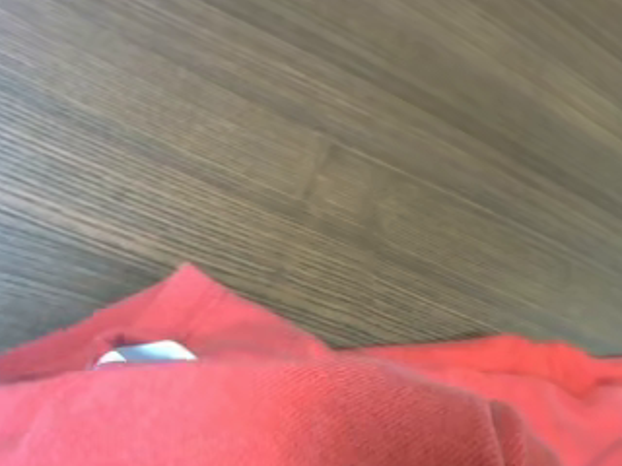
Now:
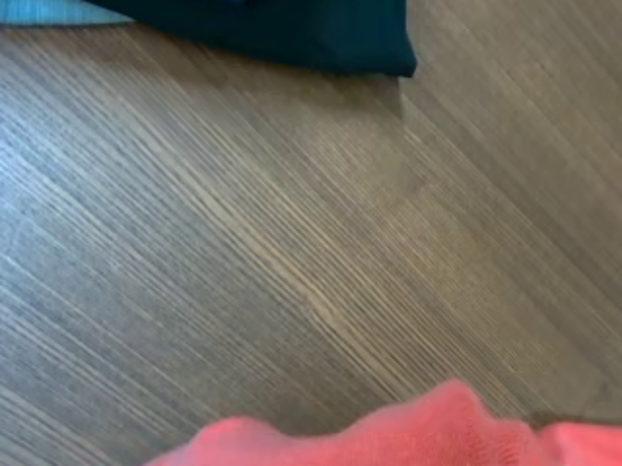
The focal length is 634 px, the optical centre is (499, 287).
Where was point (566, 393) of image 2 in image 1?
[281, 165]
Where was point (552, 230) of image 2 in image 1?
out of view
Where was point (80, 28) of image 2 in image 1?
out of view
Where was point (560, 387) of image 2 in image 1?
[271, 161]
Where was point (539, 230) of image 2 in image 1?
out of view
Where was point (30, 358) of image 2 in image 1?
out of view
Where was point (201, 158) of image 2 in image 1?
out of view
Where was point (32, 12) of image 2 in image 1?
out of view
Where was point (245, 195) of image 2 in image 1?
out of view
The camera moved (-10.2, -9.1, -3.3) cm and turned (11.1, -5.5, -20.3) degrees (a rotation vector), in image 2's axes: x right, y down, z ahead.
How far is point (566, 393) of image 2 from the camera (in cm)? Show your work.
Match in image 1: (281, 165)
Lens distortion: small
With the camera's turn undone = (281, 165) rotated by (-11.1, 5.5, 20.3) degrees = (383, 235)
Parallax in x = 383 − 566 = -183 px
Pixels from centre = 383 − 499 = -116 px
Depth = (focal length × move right − pixels from centre × move ahead) / parallax = (634 × (-10.2) − (-116) × (-3.3)) / (-183) = (-6466.8 − 382.8) / (-183) = -6849.6 / (-183) = 37.4 cm
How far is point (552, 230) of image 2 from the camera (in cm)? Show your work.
Match in image 1: out of view, so can't triangulate
Depth by eye ≈ 39.1 cm
